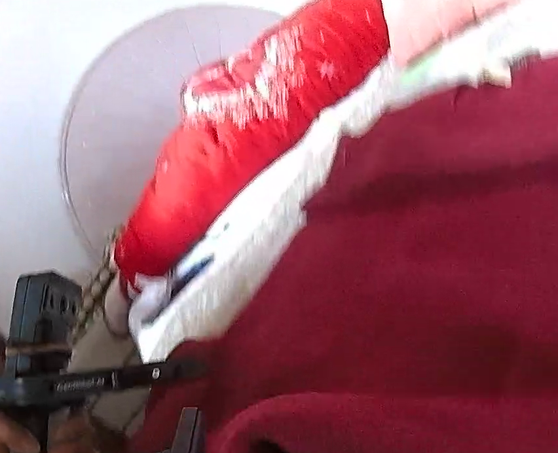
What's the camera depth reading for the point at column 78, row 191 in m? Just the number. 1.4
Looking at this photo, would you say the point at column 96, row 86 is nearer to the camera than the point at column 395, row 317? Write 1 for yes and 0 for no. 0
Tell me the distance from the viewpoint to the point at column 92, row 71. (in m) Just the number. 1.5
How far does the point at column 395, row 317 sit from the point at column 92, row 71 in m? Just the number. 1.7
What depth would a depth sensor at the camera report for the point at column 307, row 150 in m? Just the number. 0.7
